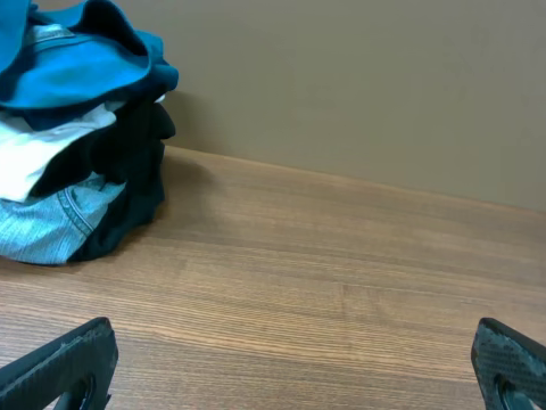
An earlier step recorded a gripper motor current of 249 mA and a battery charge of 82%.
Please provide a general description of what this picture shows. The picture shows a pile of fabric items in blue, white, black and denim on a brown wood-grain surface in front of a plain wall, with the two dark fingers of a gripper visible at the lower corners.
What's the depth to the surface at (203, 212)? About 46.6 cm
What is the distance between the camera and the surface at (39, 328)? About 29.1 cm
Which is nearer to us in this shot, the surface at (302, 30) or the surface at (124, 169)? The surface at (124, 169)
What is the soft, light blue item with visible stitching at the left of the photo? It is a piece of denim fabric.
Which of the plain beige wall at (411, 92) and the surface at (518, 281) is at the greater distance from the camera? The plain beige wall at (411, 92)
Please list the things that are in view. In view are a pile of fabric items, a wood-grain surface, a plain wall and two dark gripper fingers.
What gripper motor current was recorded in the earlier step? 249 mA
